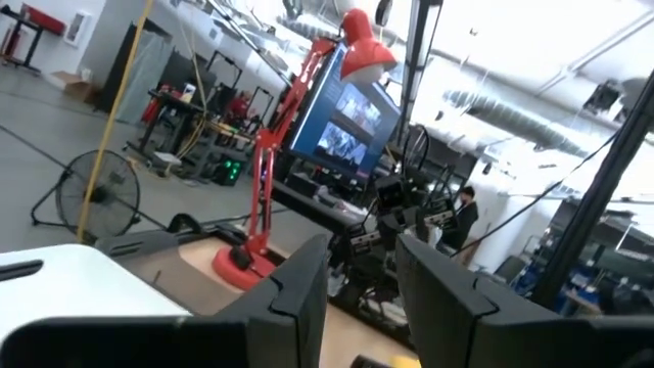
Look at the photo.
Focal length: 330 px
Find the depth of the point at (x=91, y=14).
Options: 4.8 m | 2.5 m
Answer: 4.8 m
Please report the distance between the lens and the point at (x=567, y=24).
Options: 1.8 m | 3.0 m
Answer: 3.0 m
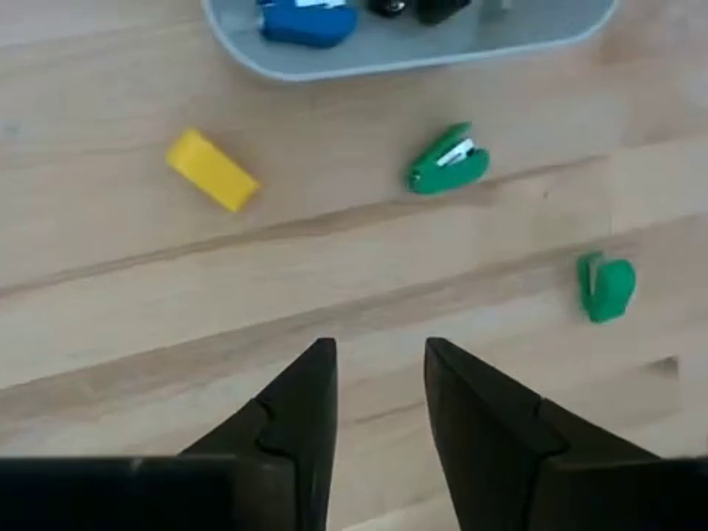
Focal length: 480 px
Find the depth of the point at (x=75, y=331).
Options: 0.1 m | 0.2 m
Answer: 0.2 m
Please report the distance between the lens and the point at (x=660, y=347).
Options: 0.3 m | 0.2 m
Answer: 0.3 m
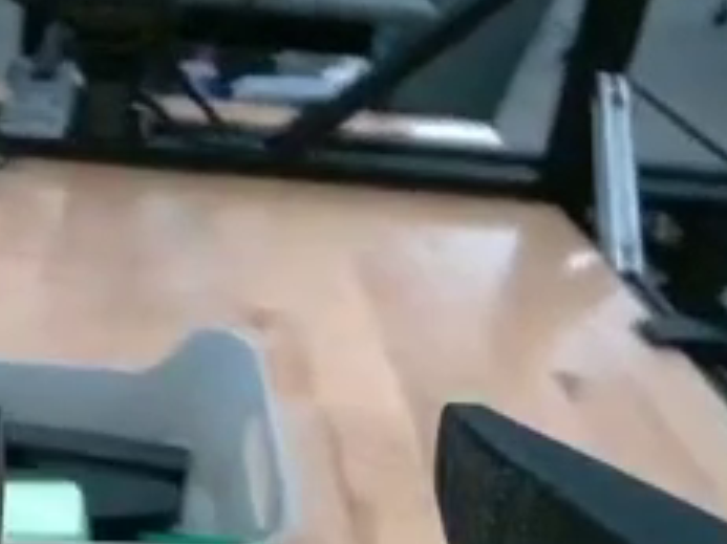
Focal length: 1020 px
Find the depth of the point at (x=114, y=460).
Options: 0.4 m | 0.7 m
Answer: 0.4 m
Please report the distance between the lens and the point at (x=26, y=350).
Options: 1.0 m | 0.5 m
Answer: 0.5 m
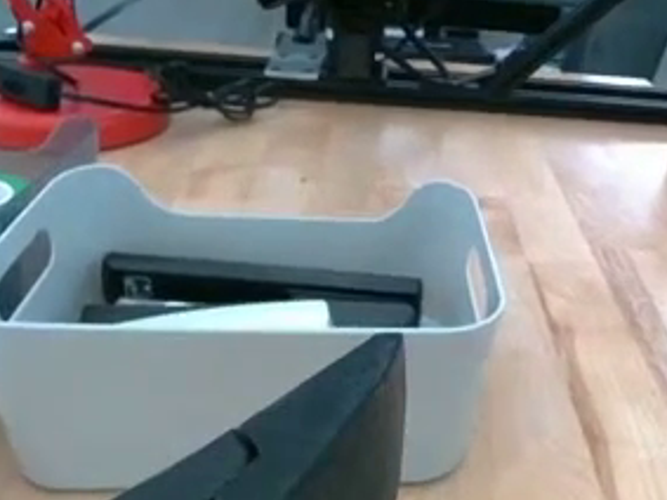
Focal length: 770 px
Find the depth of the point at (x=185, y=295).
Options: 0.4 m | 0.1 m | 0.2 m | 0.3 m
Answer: 0.4 m
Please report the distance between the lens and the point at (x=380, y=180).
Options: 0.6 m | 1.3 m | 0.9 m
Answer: 0.6 m
